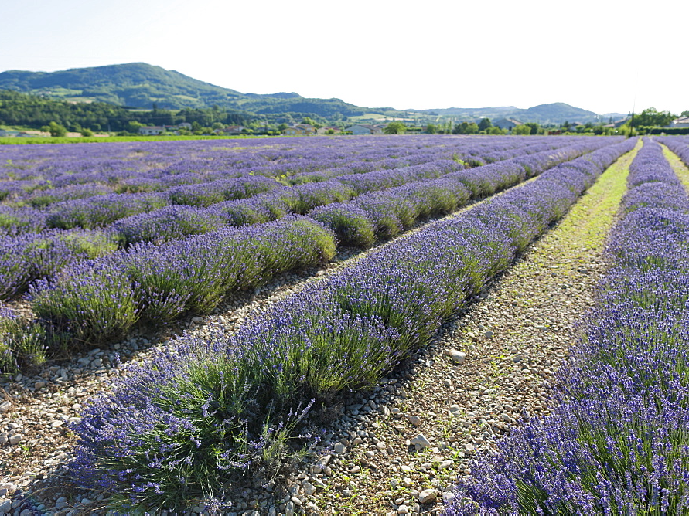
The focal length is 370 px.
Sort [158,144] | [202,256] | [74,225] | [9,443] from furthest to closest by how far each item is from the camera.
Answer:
[158,144] > [74,225] > [202,256] > [9,443]

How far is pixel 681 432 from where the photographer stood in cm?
145

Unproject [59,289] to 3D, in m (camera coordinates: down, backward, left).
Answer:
(0.26, -3.04, 2.36)

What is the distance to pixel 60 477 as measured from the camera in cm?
195

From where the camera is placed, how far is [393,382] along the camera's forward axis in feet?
9.13

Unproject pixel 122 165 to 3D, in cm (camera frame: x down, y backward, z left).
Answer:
(-304, -1212, 729)

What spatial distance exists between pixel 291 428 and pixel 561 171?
11.6 m

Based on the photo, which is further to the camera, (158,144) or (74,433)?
(158,144)

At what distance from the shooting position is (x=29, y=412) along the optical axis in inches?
93.7

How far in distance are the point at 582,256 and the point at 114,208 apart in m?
7.59

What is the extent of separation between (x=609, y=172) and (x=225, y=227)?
16658 mm

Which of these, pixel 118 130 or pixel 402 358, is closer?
pixel 402 358

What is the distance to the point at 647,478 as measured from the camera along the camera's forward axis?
1352 mm

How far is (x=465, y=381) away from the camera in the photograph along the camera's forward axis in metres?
2.80

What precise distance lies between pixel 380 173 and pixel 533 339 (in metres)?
7.27

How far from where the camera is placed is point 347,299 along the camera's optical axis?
306cm

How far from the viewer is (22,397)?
2491 mm

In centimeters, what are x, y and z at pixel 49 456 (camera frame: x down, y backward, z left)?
(112, -208, 167)

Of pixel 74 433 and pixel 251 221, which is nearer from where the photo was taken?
pixel 74 433

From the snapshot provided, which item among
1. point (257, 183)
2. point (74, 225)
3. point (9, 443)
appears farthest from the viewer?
point (257, 183)

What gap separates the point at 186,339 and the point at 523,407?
2227 mm

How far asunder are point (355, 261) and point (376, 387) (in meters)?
2.65

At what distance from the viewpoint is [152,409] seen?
1.79 m
